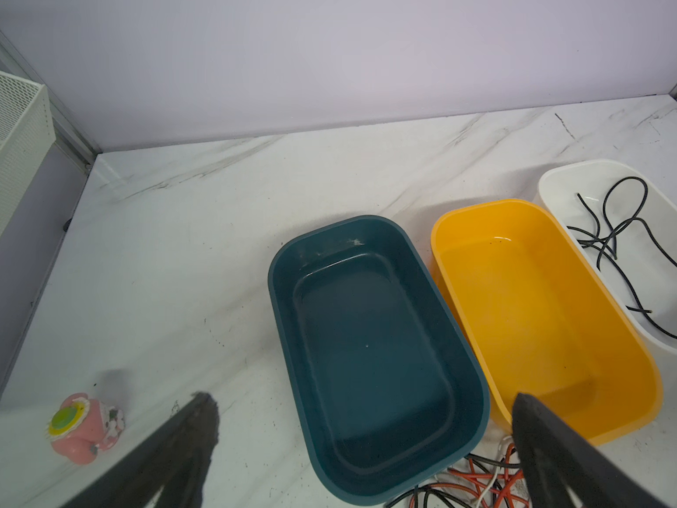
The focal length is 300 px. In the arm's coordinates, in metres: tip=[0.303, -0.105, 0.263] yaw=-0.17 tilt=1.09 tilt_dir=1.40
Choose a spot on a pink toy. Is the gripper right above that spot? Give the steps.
Pink toy: pixel (85, 429)
Going straight down, the gripper lands at: (362, 452)
Error right in the picture ≈ -0.240 m
Error up in the picture ≈ 0.015 m
Picture right, in the arm's axes = (cos(yaw), sin(yaw)) = (cos(-0.17), sin(-0.17)) = (0.986, -0.169)
Picture up, in the arm's axes = (-sin(yaw), cos(yaw)) = (0.169, 0.986)
Move = error right × picture right + error up × picture up = -0.240 × (0.986, -0.169) + 0.015 × (0.169, 0.986) = (-0.234, 0.055) m
New position = tip + move = (0.303, -0.105) + (-0.234, 0.055) = (0.069, -0.050) m
Length of the move = √((-0.234)² + 0.055²) = 0.240 m
Lined up (within 0.02 m)? 0.240 ≥ 0.02, so no
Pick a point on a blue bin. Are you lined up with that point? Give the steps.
Blue bin: pixel (388, 383)
Going straight down, the gripper lands at: (362, 452)
Error right in the picture ≈ 0.029 m
Error up in the picture ≈ 0.058 m
Picture right, in the arm's axes = (cos(yaw), sin(yaw)) = (cos(-0.17), sin(-0.17)) = (0.986, -0.169)
Picture up, in the arm's axes = (-sin(yaw), cos(yaw)) = (0.169, 0.986)
Move = error right × picture right + error up × picture up = 0.029 × (0.986, -0.169) + 0.058 × (0.169, 0.986) = (0.038, 0.052) m
New position = tip + move = (0.303, -0.105) + (0.038, 0.052) = (0.341, -0.053) m
Length of the move = √(0.038² + 0.052²) = 0.064 m
Lined up (within 0.02 m)? 0.064 ≥ 0.02, so no
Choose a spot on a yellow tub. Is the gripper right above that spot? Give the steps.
Yellow tub: pixel (557, 347)
Going straight down, the gripper lands at: (362, 452)
Error right in the picture ≈ 0.229 m
Error up in the picture ≈ 0.093 m
Picture right, in the arm's axes = (cos(yaw), sin(yaw)) = (cos(-0.17), sin(-0.17)) = (0.986, -0.169)
Picture up, in the arm's axes = (-sin(yaw), cos(yaw)) = (0.169, 0.986)
Move = error right × picture right + error up × picture up = 0.229 × (0.986, -0.169) + 0.093 × (0.169, 0.986) = (0.242, 0.053) m
New position = tip + move = (0.303, -0.105) + (0.242, 0.053) = (0.545, -0.052) m
Length of the move = √(0.242² + 0.053²) = 0.248 m
Lined up (within 0.02 m)? 0.248 ≥ 0.02, so no
